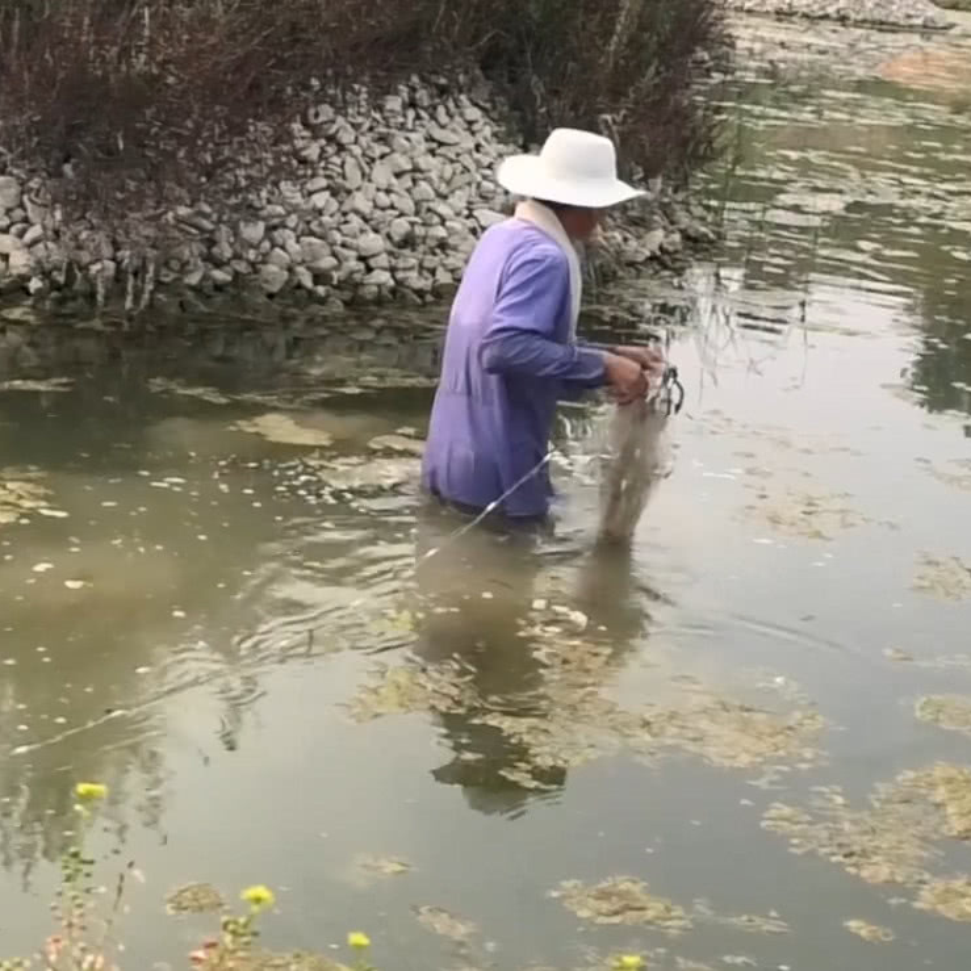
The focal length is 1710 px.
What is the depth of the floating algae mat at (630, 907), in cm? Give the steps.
Edges: (552, 894), (683, 907)
Actual size ≈ 30.9 cm
Size in pixels = √((683 − 552)² + (907 − 894)²) = 132 px
Distance from the camera = focal length × actual size ÷ size in pixels = 1710 × 30.9 ÷ 132 = 400.3 cm
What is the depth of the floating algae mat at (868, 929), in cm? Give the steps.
Edges: (843, 922), (892, 940)
Actual size ≈ 12.1 cm
Size in pixels = √((892 − 843)² + (940 − 922)²) = 52 px
Distance from the camera = focal length × actual size ÷ size in pixels = 1710 × 12.1 ÷ 52 = 397.9 cm
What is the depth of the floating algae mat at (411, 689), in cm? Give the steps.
Edges: (352, 699), (472, 690)
Actual size ≈ 36.1 cm
Size in pixels = √((472 − 352)² + (699 − 690)²) = 120 px
Distance from the camera = focal length × actual size ÷ size in pixels = 1710 × 36.1 ÷ 120 = 514.4 cm
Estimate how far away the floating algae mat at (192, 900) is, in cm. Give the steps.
Edges: (167, 900), (223, 900)
Actual size ≈ 12.9 cm
Size in pixels = 223 − 167 = 56 px
Distance from the camera = focal length × actual size ÷ size in pixels = 1710 × 12.9 ÷ 56 = 393.9 cm
